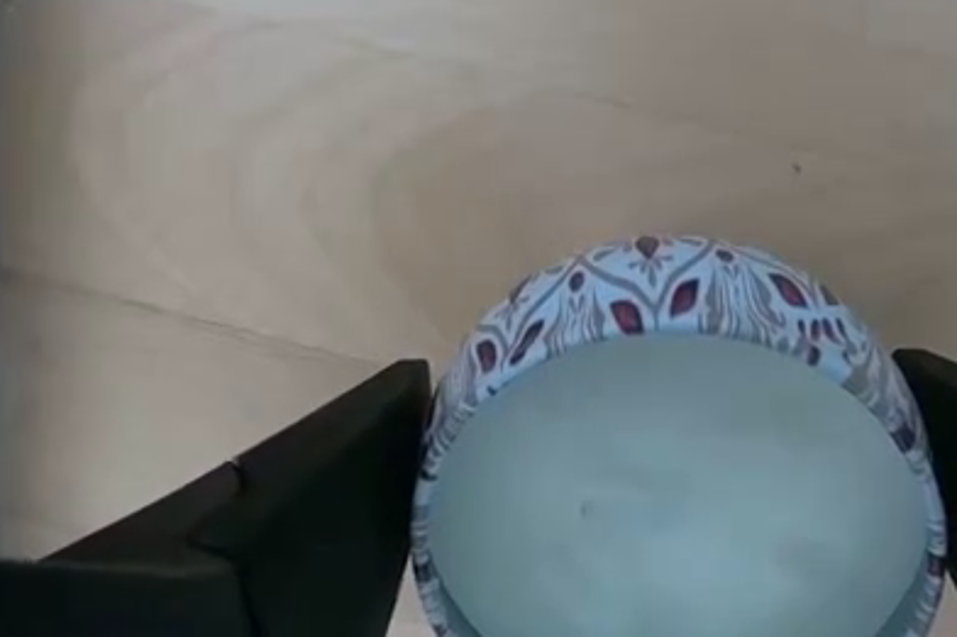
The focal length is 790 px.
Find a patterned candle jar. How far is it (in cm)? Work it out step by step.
Location: (679, 521)
Opposite edges: (426, 456), (926, 456)
Apparent size = 926 - 426 = 500 px
Actual size ≈ 5.4 cm
Depth = focal length * actual size / apparent size = 790 * 5.4 / 500 = 8.5 cm
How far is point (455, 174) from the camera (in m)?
0.115
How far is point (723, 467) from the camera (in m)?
0.087
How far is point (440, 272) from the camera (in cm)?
12.0
